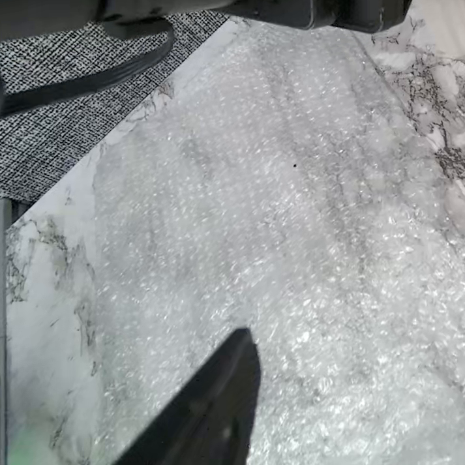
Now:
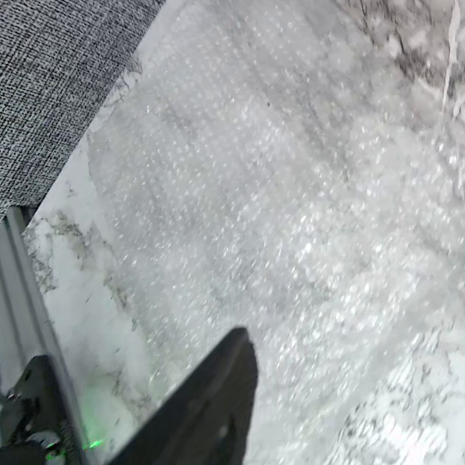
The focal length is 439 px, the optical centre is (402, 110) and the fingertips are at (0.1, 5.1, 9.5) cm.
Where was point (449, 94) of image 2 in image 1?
out of view
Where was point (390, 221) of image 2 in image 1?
[401, 331]
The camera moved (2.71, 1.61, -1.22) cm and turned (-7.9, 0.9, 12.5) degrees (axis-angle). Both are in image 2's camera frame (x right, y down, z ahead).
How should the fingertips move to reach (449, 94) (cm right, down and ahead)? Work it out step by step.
In image 1: out of view, so can't triangulate
Estimated depth ≈ 31.0 cm
Right of the camera = (x - centre x) × depth / focal length = (449 - 402) × 31.0 / 439 = 3.3 cm
Down from the camera = (y - centre y) × depth / focal length = (94 - 110) × 31.0 / 439 = -1.1 cm
Offset = (right, down, depth) - fingertips = (3.3, -1.1, 31.0) - (0.1, 5.1, 9.5) = (3.2, -6.2, 21.5) cm
If I closed now, would that point be between the fingertips? no
